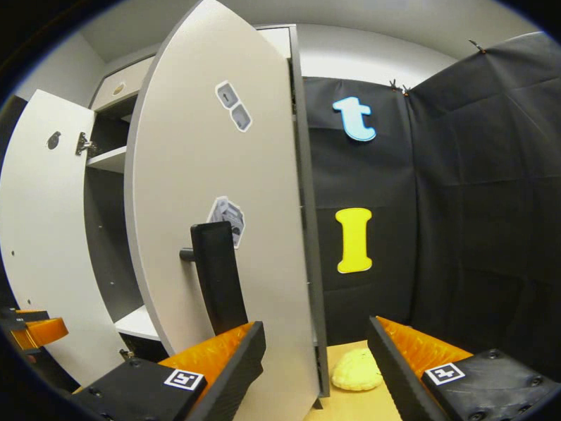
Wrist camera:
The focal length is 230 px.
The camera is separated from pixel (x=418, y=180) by 93.5cm.
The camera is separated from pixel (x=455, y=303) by 66.4cm.
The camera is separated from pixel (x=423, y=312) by 84.9cm.
